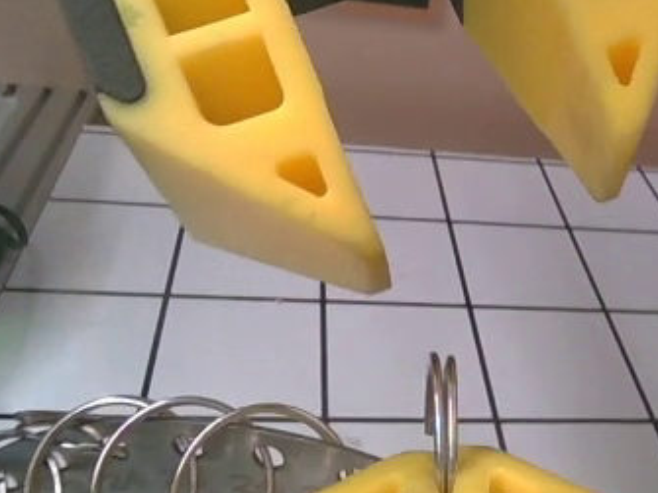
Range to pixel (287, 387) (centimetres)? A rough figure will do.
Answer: Approximately 46 cm
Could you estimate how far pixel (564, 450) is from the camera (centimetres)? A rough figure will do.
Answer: Approximately 44 cm
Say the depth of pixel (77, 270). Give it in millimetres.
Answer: Approximately 532 mm
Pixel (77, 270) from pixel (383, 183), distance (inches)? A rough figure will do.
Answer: Approximately 10 in
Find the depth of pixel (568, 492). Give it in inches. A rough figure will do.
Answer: Approximately 3 in
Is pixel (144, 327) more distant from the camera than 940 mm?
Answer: No
